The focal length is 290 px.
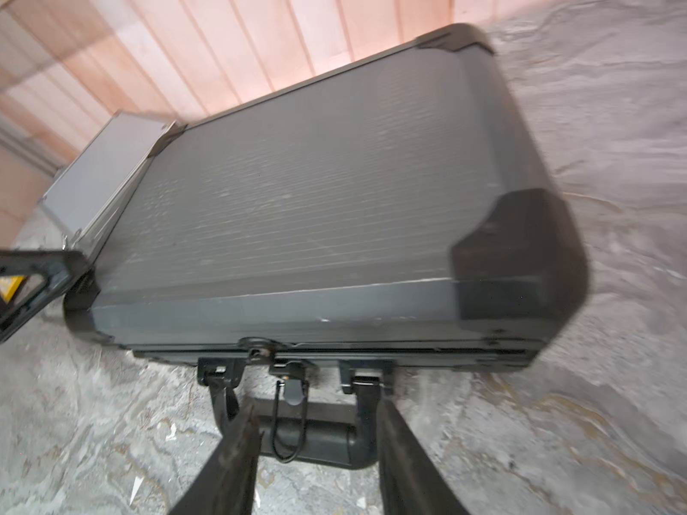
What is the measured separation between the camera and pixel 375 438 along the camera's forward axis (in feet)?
0.645

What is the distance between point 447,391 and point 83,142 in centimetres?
84.2

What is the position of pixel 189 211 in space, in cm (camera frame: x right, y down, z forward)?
(-12.5, -3.5, 22.2)

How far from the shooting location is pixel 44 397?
13.09 inches

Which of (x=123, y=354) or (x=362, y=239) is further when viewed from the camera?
(x=123, y=354)

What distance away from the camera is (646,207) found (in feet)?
0.738

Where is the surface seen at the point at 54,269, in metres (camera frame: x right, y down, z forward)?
(-0.190, 0.008, 0.173)

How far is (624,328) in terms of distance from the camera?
0.200 metres

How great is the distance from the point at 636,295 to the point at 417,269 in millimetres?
169

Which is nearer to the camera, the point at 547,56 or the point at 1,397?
the point at 547,56

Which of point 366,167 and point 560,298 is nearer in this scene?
point 560,298

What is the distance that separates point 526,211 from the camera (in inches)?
5.32

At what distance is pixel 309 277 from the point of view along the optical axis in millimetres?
155

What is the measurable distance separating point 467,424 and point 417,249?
0.130m

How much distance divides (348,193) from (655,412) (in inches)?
8.20

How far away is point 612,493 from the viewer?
0.171 m

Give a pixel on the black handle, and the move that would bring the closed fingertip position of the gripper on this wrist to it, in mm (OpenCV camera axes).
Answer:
(326, 438), offset (-5, 69, 108)

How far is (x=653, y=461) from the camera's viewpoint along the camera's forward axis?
6.76 inches
